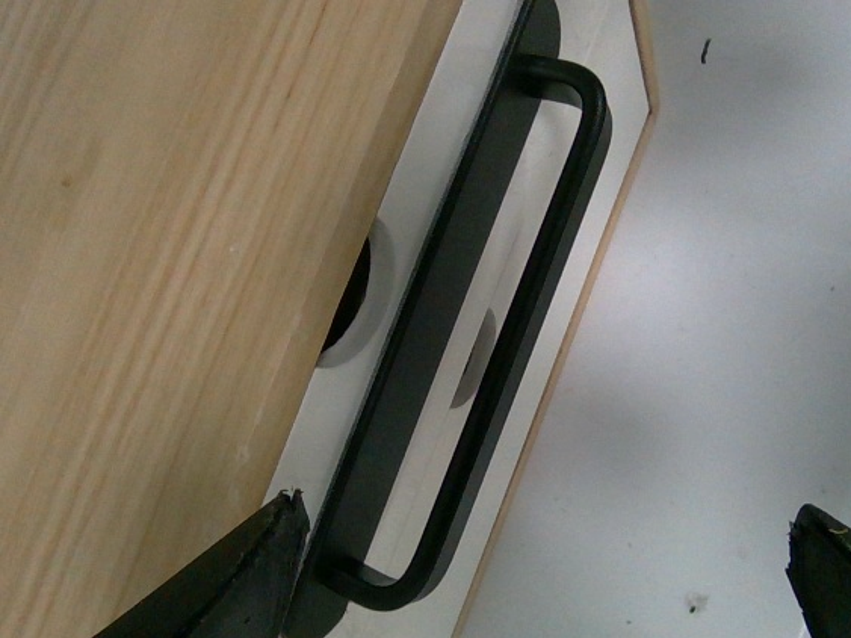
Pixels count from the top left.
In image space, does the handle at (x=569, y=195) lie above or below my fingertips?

Above

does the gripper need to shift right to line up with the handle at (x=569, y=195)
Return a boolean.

True

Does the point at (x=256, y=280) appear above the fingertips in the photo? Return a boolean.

True

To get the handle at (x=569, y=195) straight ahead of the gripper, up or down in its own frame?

Up

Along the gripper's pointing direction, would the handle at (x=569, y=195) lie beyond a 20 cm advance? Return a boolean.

False

